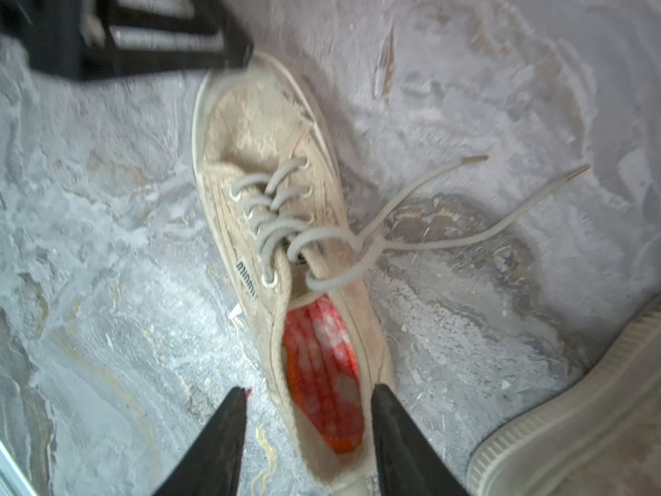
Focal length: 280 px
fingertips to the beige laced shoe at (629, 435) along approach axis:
2.7 cm
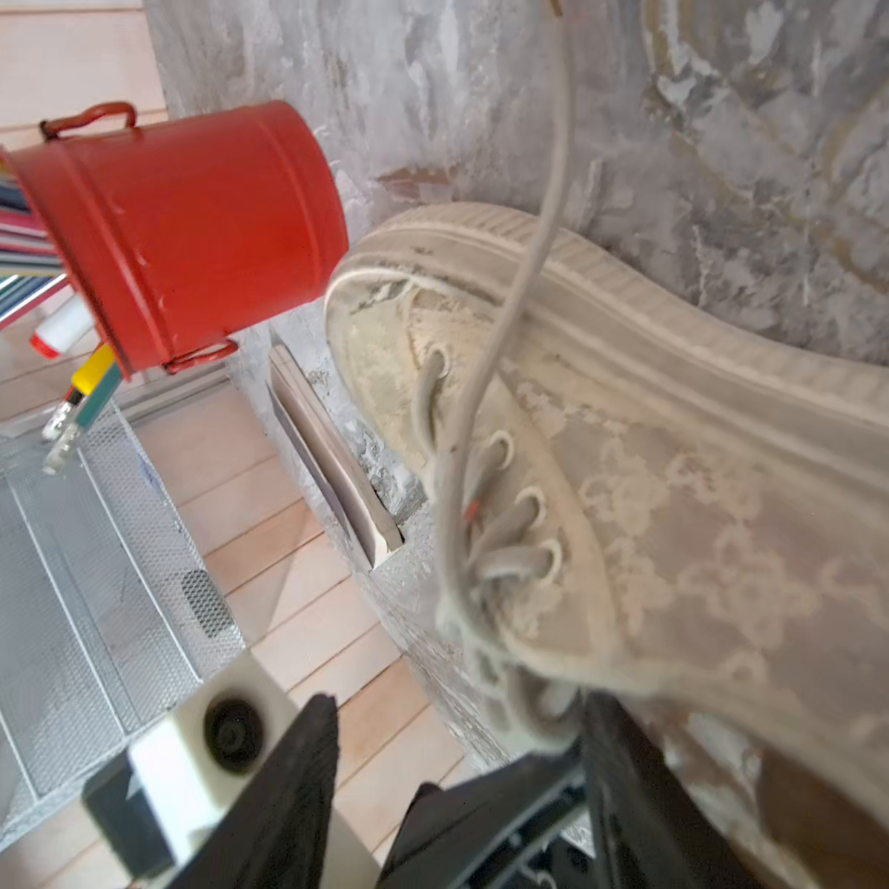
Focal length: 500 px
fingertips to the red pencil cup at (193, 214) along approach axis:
16.3 cm
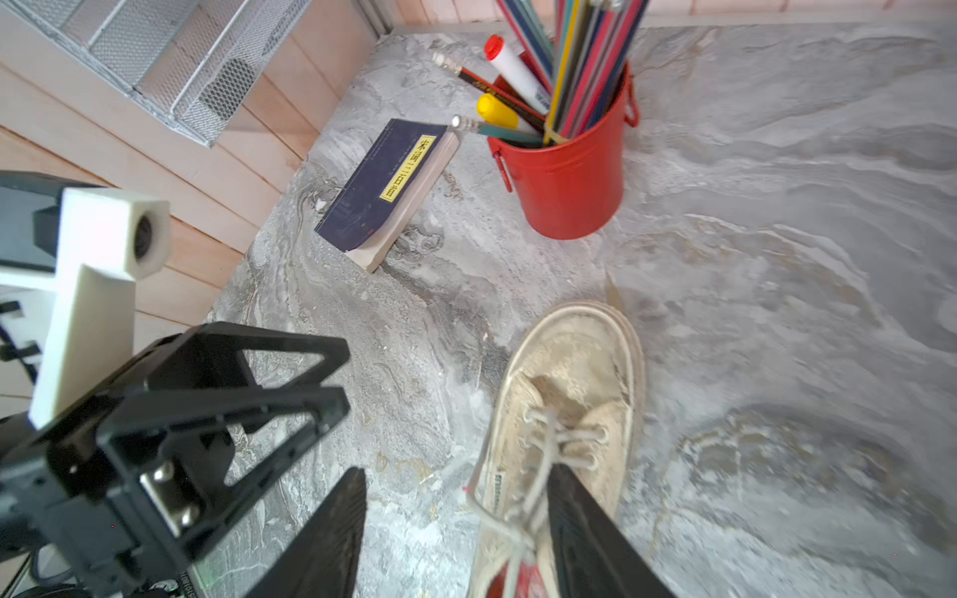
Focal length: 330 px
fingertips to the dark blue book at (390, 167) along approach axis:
39.4 cm
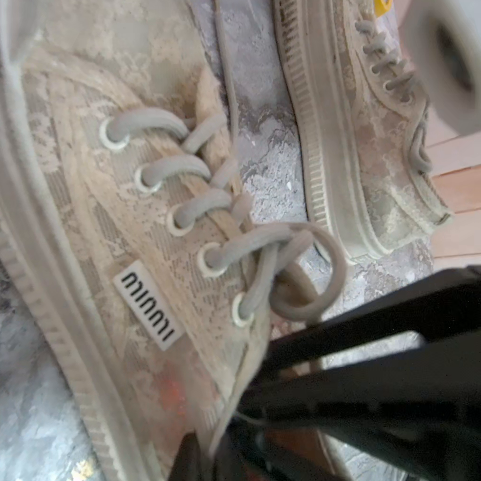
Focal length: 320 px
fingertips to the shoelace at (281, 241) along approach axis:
2.7 cm
